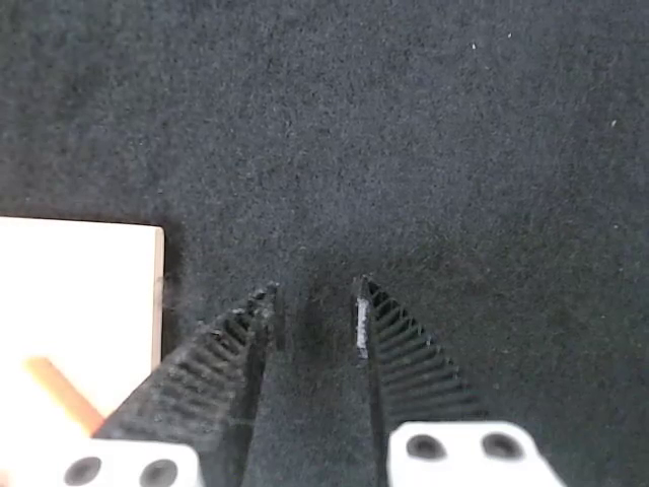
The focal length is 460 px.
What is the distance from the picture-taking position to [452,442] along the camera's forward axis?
0.08 m

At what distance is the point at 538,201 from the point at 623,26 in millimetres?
58

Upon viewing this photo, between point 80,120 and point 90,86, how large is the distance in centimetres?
1.0

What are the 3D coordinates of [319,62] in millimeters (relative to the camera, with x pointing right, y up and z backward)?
(0, 51, -135)

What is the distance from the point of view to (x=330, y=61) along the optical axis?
0.14 meters

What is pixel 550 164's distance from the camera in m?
0.14

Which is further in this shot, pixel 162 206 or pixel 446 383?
pixel 162 206

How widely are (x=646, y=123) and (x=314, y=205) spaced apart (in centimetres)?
10.4

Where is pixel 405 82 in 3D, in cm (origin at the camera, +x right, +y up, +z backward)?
(2.5, 4.5, -13.6)

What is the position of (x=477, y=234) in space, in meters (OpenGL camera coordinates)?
(0.048, 0.001, -0.139)

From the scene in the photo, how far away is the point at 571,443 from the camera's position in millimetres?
144

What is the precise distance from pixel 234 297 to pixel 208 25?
0.260 ft

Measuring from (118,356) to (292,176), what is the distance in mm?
73

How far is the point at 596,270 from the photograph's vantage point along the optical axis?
14.1cm

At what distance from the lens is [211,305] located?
13.7 cm

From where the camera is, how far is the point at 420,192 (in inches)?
5.44

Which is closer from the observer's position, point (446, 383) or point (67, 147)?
point (446, 383)

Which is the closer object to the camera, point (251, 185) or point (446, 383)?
point (446, 383)

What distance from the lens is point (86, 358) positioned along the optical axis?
13.4cm

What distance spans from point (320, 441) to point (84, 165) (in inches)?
4.25

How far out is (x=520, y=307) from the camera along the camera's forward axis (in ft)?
0.46
